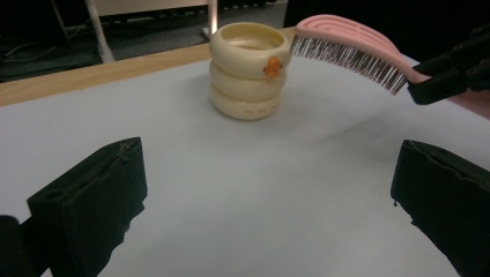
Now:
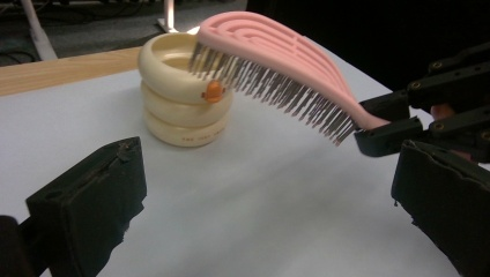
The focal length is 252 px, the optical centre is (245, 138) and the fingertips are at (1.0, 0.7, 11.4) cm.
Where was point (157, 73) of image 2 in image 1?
[227, 53]
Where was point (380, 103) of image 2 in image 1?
[428, 64]
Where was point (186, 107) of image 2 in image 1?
[249, 83]
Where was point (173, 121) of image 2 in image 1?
[238, 96]
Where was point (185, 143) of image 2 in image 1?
[246, 116]
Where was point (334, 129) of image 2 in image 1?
[392, 84]
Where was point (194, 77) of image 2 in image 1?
[257, 55]
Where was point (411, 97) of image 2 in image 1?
[454, 58]
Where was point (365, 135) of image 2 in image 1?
[416, 87]
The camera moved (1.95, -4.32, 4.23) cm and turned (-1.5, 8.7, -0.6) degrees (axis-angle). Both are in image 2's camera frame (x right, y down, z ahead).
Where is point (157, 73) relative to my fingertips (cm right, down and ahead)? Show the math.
In image 1: (227, 53)
Lens distortion: small
Corrected for the turn = (227, 53) rotated by (1.5, -8.7, 0.6) degrees = (188, 43)
Disparity in x = 188 - 157 = 31 px
Pixels from centre = 188 - 245 = -57 px
Depth = (focal length * move right - pixels from centre * move ahead) / disparity = (252 * 1.95 - (-57) * 4.23) / 31 = (491.4 - (-241.11)) / 31 = 732.51 / 31 = 23.6 cm
Right of the camera = (x - centre x) * depth / focal length = (157 - 245) * 23.6 / 252 = -8.2 cm
Down from the camera = (y - centre y) * depth / focal length = (73 - 138) * 23.6 / 252 = -6.1 cm
From the fingertips = (right, down, depth) - fingertips = (-8.2, -6.1, 23.6) - (1.0, 0.7, 11.4) = (-9.2, -6.8, 12.2) cm
Is that point where the fingertips would close? no
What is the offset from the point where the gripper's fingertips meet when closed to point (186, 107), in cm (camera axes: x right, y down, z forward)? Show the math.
In image 1: (249, 83)
Lens distortion: small
Corrected for the turn = (249, 83) rotated by (1.5, -8.7, 0.6) degrees = (211, 75)
Disparity in y = 75 - 107 = -32 px
Pixels from centre = 75 - 138 = -63 px
Depth = (focal length * move down - pixels from centre * move ahead) / disparity = (252 * (-4.32) - (-63) * 4.23) / (-32) = (-1088.64 - (-266.49)) / (-32) = -822.15 / (-32) = 25.7 cm
Right of the camera = (x - centre x) * depth / focal length = (186 - 245) * 25.7 / 252 = -6.0 cm
Down from the camera = (y - centre y) * depth / focal length = (107 - 138) * 25.7 / 252 = -3.2 cm
From the fingertips = (right, down, depth) - fingertips = (-6.0, -3.2, 25.7) - (1.0, 0.7, 11.4) = (-7.0, -3.9, 14.3) cm
Is that point where the fingertips would close? no
